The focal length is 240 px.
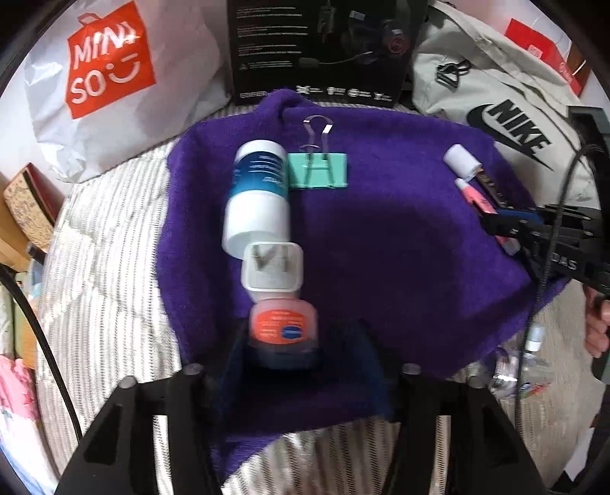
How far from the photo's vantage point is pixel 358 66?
191mm

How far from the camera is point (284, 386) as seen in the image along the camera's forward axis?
0.342 feet

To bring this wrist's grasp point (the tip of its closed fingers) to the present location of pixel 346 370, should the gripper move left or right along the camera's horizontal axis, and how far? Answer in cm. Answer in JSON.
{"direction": "right", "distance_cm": 2.4}

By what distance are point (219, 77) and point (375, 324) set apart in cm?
28.0

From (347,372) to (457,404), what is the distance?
66 mm

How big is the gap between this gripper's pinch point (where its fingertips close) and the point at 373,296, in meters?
0.046

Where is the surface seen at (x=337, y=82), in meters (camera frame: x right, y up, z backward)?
(0.043, 0.214, -0.212)

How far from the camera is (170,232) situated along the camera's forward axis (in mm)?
113

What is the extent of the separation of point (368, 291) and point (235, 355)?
86 millimetres

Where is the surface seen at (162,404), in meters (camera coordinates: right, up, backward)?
(-0.050, -0.051, -0.062)

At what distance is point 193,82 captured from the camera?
155 millimetres

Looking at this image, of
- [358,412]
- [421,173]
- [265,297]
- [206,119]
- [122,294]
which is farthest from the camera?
[206,119]

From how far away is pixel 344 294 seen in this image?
13.6 centimetres

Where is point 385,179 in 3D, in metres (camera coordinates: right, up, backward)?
(0.069, 0.070, -0.177)

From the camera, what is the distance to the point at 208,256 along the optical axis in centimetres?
12.6

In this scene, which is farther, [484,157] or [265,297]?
[484,157]

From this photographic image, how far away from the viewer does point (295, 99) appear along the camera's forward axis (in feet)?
0.545

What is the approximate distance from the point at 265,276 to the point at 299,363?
0.044 m

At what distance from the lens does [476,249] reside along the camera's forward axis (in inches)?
6.19

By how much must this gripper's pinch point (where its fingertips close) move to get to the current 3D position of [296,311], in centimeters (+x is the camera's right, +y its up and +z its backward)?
(-0.2, 1.2, 1.9)

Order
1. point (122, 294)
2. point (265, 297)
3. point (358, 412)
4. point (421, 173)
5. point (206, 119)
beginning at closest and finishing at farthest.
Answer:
point (358, 412)
point (265, 297)
point (122, 294)
point (421, 173)
point (206, 119)

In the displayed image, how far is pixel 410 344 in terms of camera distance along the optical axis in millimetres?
124

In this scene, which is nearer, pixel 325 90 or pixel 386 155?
pixel 386 155

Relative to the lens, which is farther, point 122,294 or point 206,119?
point 206,119

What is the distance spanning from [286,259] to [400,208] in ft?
0.350

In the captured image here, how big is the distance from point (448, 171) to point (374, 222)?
0.125 metres

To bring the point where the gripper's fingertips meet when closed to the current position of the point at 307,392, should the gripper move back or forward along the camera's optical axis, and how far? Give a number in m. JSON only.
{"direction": "back", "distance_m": 0.031}
